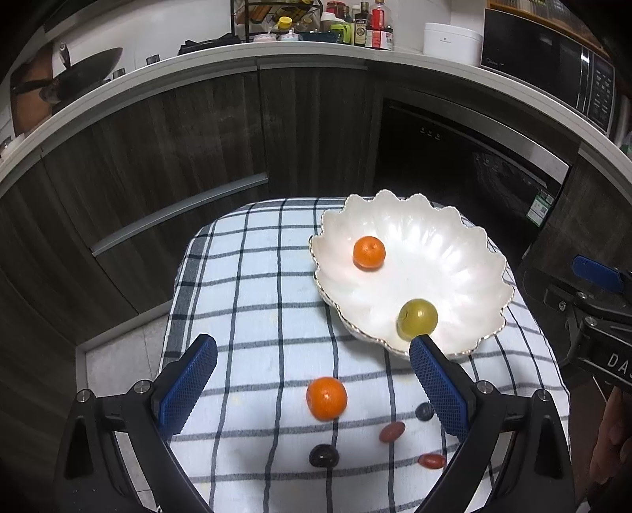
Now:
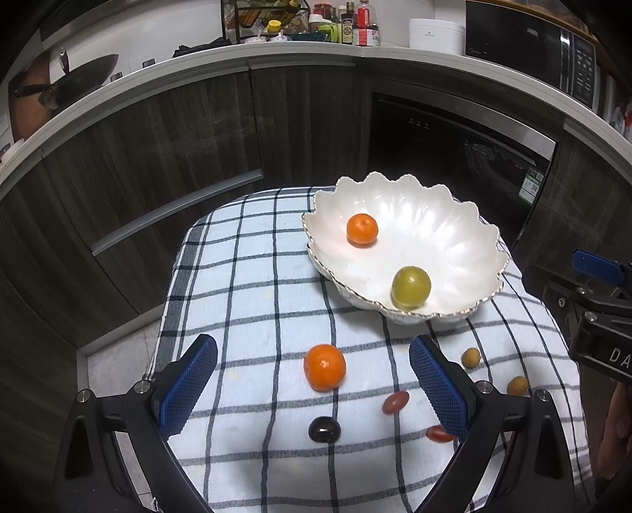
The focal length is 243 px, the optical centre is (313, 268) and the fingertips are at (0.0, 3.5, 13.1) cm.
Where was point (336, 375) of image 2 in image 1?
[337, 409]
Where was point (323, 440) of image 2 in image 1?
[322, 465]
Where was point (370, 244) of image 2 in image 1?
[376, 268]
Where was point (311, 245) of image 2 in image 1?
[317, 273]
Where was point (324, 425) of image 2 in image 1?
[324, 452]
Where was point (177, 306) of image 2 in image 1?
[180, 325]
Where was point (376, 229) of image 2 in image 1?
[383, 254]
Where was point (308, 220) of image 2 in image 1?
[315, 244]
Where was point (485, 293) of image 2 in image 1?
[487, 330]
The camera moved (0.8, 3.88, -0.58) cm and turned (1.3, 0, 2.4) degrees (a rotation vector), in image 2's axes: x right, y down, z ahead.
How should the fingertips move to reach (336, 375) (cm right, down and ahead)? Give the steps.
Match in image 1: (337, 409)
Lens distortion: too large to triangulate
Depth by eye: about 20.2 cm
Right of the camera: about 2.1 cm
Down from the camera: about 9.6 cm
Offset = (right, down, depth) - fingertips = (2.1, 9.6, 20.2) - (0.0, 3.5, 13.1) = (2.1, 6.1, 7.1) cm
Between the fingers? no
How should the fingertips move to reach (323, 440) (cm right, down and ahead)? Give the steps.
Match in image 1: (322, 465)
Lens distortion: too large to triangulate
Depth by eye: about 17.5 cm
Right of the camera: about 0.9 cm
Down from the camera: about 15.1 cm
Offset = (right, down, depth) - fingertips = (0.9, 15.1, 17.5) - (0.0, 3.5, 13.1) = (0.9, 11.6, 4.4) cm
Between the fingers? no
